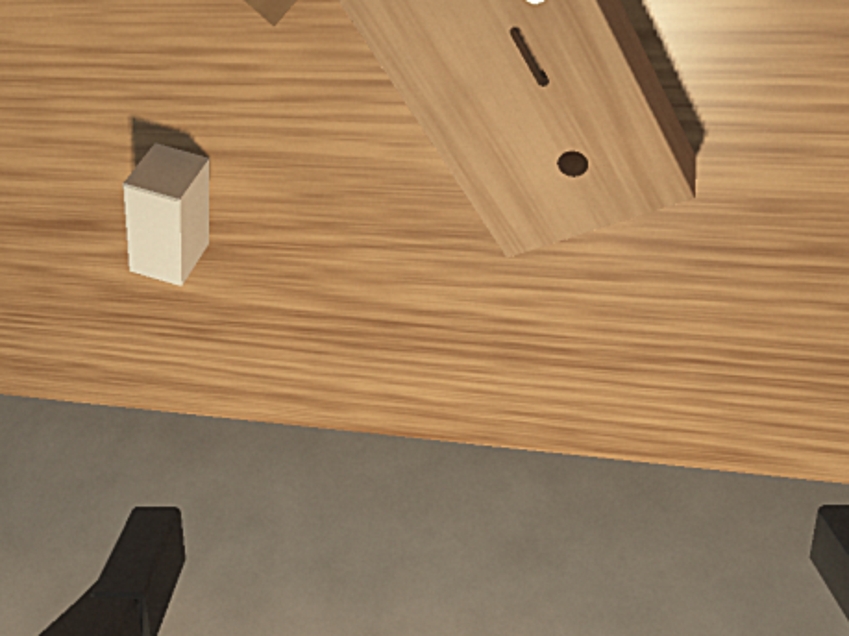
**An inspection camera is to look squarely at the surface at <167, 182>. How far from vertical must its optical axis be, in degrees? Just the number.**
90

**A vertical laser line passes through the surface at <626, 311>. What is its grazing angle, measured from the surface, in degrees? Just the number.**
90

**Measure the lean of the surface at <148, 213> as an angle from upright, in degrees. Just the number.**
90

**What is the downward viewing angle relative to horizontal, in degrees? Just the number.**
44

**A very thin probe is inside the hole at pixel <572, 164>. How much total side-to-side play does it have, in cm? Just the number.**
1.5

